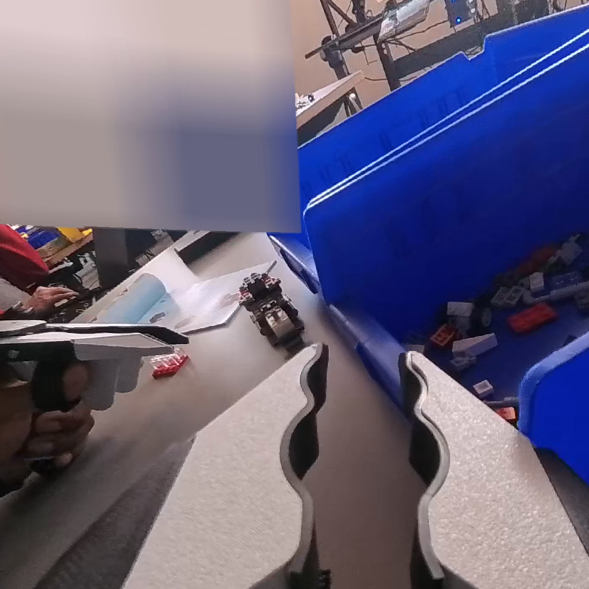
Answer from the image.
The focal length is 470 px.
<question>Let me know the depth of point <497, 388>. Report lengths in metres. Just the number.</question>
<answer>0.225</answer>
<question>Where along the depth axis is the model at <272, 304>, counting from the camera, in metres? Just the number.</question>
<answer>0.433</answer>
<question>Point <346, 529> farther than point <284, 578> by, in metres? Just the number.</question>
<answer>0.138</answer>
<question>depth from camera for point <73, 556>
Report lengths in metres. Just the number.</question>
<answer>0.070</answer>
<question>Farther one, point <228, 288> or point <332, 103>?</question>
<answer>point <332, 103></answer>
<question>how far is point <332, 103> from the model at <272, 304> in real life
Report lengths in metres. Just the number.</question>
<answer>1.611</answer>
